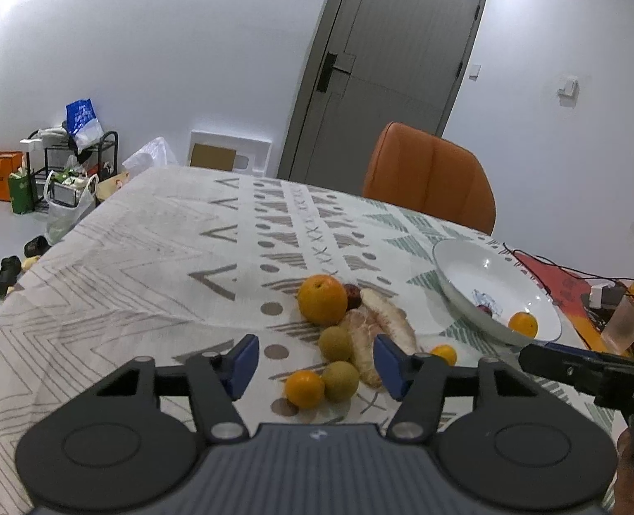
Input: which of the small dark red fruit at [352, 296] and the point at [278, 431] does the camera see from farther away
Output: small dark red fruit at [352, 296]
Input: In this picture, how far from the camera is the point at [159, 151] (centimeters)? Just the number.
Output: 135.9
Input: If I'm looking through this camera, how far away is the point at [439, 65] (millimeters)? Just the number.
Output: 1446
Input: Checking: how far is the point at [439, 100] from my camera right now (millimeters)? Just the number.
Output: 1567
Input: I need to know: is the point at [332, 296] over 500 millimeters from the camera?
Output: No.
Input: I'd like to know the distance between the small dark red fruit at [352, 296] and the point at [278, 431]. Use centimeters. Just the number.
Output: 21.8
